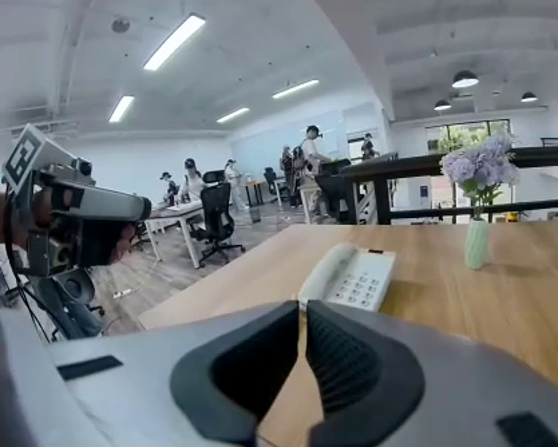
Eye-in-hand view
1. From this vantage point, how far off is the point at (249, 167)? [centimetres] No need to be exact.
600cm.
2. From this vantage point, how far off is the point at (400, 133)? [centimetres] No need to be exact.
530cm.
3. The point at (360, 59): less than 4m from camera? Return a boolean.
True
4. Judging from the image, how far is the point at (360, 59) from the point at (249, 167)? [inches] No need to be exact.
182in.
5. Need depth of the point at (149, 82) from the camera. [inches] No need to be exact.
136in.
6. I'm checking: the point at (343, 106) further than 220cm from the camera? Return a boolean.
True
